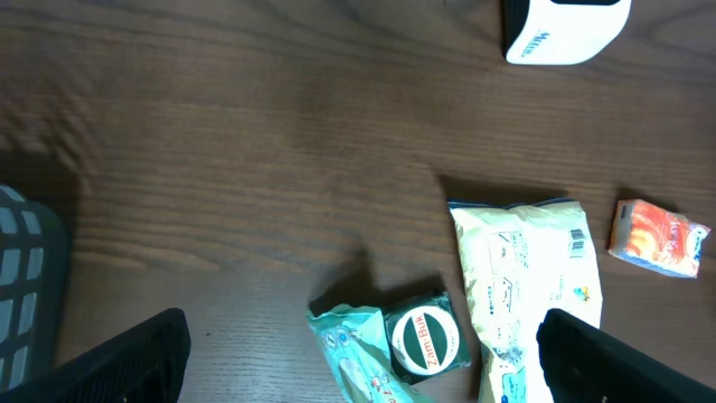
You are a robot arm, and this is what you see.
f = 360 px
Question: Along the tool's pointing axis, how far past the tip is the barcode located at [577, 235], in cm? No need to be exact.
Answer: 18 centimetres

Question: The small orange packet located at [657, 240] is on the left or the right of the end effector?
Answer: Right

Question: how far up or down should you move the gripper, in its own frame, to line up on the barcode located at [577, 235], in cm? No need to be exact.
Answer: 8 centimetres down

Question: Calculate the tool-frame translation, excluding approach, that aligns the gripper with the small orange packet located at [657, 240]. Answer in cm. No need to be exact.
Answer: 26 centimetres to the right, 10 centimetres down

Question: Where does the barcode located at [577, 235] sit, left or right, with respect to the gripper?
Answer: Right

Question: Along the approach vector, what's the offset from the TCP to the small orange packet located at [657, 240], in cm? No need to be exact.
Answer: 20 centimetres

